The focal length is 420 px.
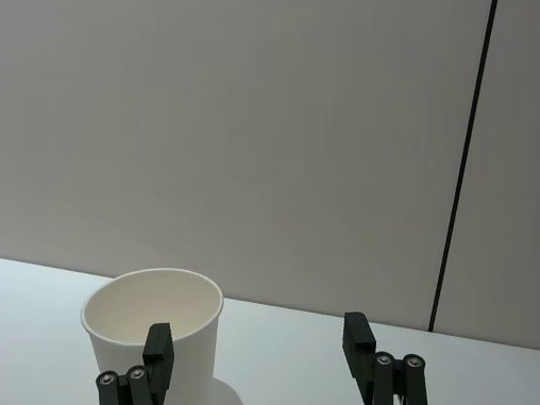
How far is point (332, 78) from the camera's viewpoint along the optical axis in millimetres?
382

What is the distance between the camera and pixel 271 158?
1.374 ft

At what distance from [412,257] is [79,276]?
38.7 cm

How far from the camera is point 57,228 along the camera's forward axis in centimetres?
50.6

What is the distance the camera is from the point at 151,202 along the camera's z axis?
465 mm

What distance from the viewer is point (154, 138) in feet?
1.44

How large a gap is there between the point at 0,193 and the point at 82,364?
0.27 metres

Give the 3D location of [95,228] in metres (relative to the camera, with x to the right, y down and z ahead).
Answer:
(-0.211, 0.031, 0.494)

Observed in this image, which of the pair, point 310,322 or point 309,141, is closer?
point 309,141

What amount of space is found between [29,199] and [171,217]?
193 millimetres

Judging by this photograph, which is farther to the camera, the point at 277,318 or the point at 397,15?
the point at 277,318

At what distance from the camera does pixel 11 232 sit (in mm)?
525

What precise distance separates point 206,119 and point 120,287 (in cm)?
19.9

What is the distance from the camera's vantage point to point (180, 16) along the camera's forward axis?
393 mm

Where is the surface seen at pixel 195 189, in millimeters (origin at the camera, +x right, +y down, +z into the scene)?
(-81, -14, 448)

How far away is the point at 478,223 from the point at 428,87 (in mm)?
134

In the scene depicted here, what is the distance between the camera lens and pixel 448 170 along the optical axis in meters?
0.39

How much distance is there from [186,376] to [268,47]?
289 millimetres

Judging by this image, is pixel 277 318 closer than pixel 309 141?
No

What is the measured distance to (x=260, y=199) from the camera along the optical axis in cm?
43.5

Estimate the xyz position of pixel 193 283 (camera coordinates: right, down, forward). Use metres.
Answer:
(-0.055, 0.058, 0.296)
